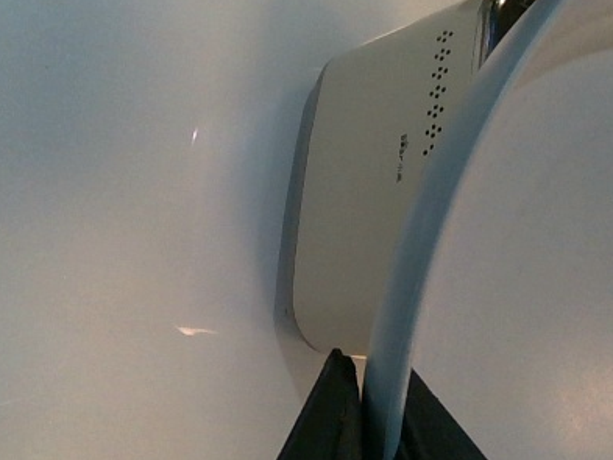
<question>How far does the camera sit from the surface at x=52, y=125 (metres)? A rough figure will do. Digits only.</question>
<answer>0.39</answer>
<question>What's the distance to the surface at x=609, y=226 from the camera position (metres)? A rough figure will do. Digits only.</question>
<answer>0.14</answer>
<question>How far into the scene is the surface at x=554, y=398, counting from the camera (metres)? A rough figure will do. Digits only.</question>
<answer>0.14</answer>
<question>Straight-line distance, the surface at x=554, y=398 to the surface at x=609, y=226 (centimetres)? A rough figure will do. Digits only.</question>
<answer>4</answer>
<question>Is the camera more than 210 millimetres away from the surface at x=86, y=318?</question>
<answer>Yep.</answer>
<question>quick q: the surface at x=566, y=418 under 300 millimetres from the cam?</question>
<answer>Yep.</answer>
